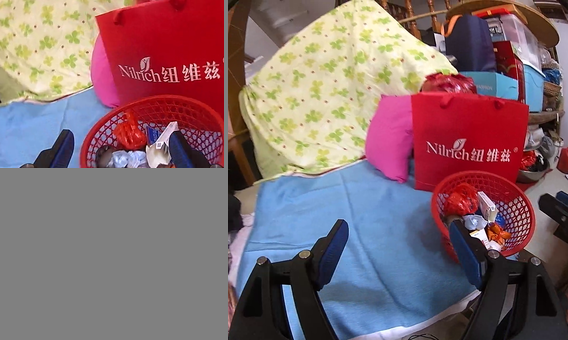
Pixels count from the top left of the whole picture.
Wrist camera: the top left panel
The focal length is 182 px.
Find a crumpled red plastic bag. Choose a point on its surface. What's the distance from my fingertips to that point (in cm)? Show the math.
Where the fingertips would meet: pixel (120, 134), depth ~ 12.9 cm
Crumpled red plastic bag: pixel (130, 133), depth ~ 30.7 cm
Forward = object depth - fingertip depth = 30.7 - 12.9 = 17.8 cm
Right of the fingertips ~ 1.8 cm
Down from the fingertips ~ 4.8 cm
Distance = sqrt(forward**2 + right**2 + down**2) = sqrt(17.8**2 + 1.8**2 + 4.8**2) = 18.5 cm
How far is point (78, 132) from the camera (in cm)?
58.2
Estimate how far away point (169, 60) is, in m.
0.358
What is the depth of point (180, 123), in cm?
35.9
